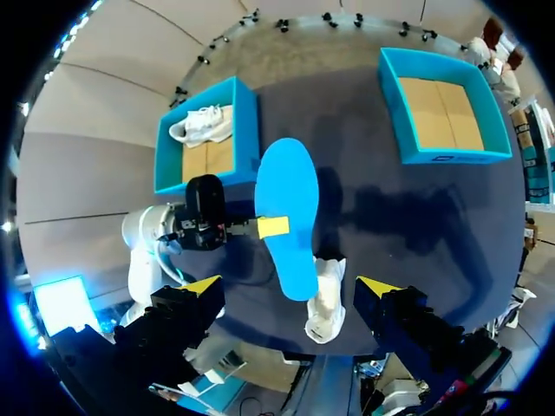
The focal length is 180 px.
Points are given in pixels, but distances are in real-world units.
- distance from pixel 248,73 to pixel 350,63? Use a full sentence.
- The estimated distance from pixel 350,63 to pixel 248,73 is 96.2 cm.
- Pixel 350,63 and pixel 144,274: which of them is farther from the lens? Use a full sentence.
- Of pixel 350,63 and pixel 144,274, the more remote from the camera is pixel 350,63.
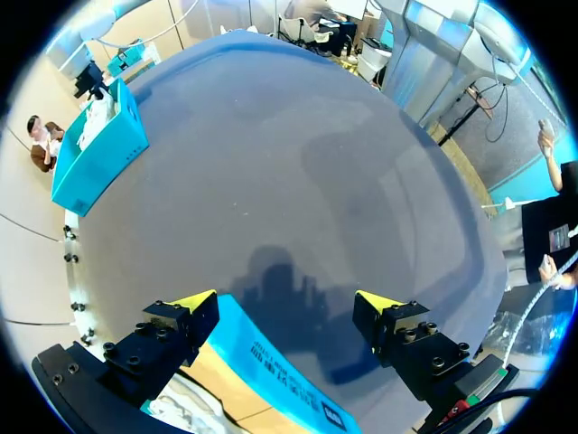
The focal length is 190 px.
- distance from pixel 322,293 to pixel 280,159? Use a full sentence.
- The estimated distance from pixel 280,159 to pixel 322,293 is 25.3 cm.
